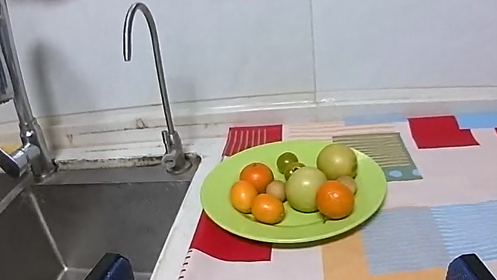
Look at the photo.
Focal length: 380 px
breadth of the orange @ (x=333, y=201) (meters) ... 0.038
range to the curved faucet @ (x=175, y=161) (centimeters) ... 52.9
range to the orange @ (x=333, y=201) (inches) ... 14.8
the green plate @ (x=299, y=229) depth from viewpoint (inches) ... 14.8
